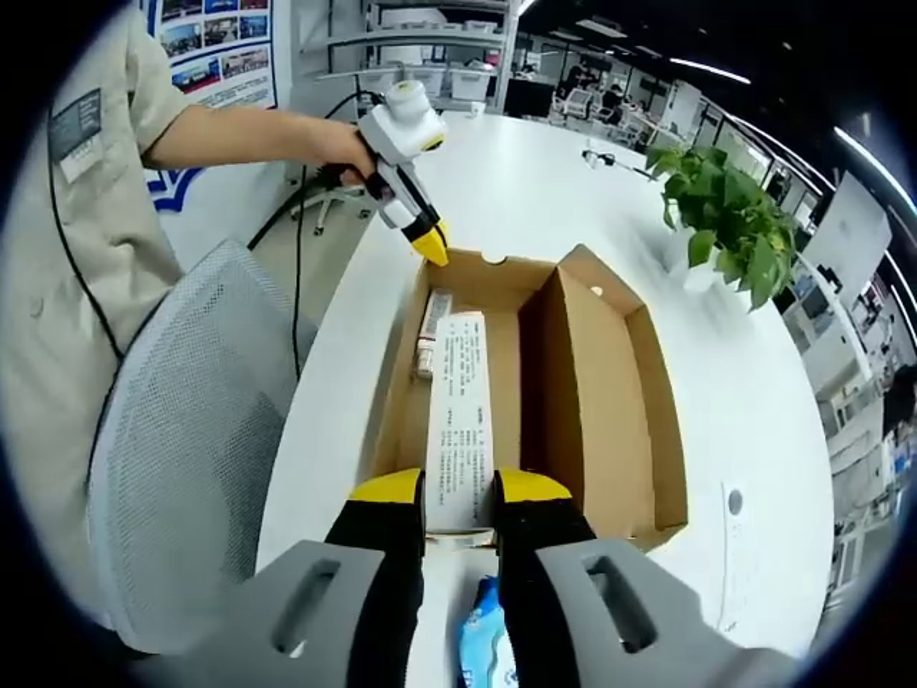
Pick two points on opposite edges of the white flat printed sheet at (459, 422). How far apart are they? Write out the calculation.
Physical span ≈ 2.7 cm
Edges: (429, 422), (490, 422)
Apparent span = 490 − 429 = 61 px
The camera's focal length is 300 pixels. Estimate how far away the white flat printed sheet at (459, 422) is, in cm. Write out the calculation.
Depth = focal length × physical span ÷ apparent span = 300 × 2.7 ÷ 61 = 13.3 cm
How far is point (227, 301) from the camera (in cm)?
24.5
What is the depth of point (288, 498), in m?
0.234
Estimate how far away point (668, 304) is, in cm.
45.8
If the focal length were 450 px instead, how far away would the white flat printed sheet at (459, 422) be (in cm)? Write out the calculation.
Depth = focal length × physical span ÷ apparent span = 450 × 2.7 ÷ 61 = 19.9 cm
